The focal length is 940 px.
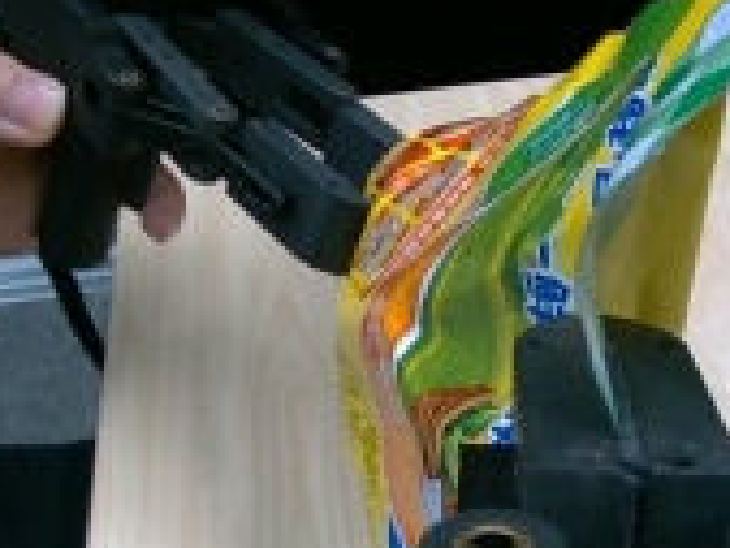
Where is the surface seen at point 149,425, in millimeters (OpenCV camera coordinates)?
(-76, 55, 350)

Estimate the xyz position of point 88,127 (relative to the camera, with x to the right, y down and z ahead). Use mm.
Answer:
(-69, -37, 257)

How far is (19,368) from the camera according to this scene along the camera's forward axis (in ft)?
4.211

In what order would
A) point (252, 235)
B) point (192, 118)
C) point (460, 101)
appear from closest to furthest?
point (192, 118)
point (252, 235)
point (460, 101)

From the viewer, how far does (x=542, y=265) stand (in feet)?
0.404

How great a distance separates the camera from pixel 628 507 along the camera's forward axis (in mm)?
79

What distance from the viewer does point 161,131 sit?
24.9 centimetres

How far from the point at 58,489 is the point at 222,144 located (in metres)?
0.245

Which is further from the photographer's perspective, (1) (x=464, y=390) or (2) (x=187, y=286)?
(2) (x=187, y=286)

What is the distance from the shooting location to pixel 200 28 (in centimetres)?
28.7

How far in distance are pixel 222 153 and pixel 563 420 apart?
0.173m

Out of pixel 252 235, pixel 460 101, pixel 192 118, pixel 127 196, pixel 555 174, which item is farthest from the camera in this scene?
pixel 460 101

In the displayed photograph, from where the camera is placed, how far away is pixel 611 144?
104mm

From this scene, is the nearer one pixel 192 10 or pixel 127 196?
pixel 192 10

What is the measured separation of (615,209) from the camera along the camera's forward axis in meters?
0.112

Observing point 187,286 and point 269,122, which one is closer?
point 269,122

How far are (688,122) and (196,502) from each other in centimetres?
25.2

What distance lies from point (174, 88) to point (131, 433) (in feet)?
0.485

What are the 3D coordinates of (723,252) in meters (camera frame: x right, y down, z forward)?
(0.155, -0.010, 0.391)

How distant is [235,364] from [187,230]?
3.56 inches

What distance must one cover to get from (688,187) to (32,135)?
19.6 centimetres

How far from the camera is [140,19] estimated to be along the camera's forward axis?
26.5 centimetres

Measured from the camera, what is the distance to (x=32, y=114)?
0.857ft
